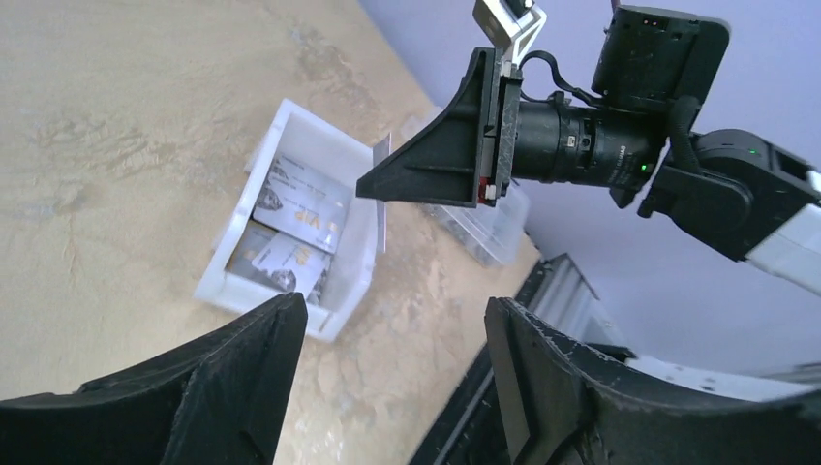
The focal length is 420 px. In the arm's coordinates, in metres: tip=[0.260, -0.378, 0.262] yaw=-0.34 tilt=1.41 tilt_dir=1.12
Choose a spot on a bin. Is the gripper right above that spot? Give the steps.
Bin: at (252, 295)
Going straight down, the gripper lands at: (220, 398)
Offset right in the image ≈ -0.003 m
Offset up in the image ≈ 0.070 m
Image right, in the arm's axes = (cos(yaw), sin(yaw)) = (cos(-0.34), sin(-0.34)) = (0.943, -0.333)
Image up, in the arm's axes = (-sin(yaw), cos(yaw)) = (0.333, 0.943)
Move = offset right × image right + offset up × image up = -0.003 × (0.943, -0.333) + 0.070 × (0.333, 0.943) = (0.020, 0.067) m
New position = tip + move = (0.260, -0.378) + (0.020, 0.067) = (0.280, -0.311) m
Distance to move = √(0.020² + 0.067²) = 0.070 m
Lined up (within 0.02 m)? 0.070 ≥ 0.02, so no
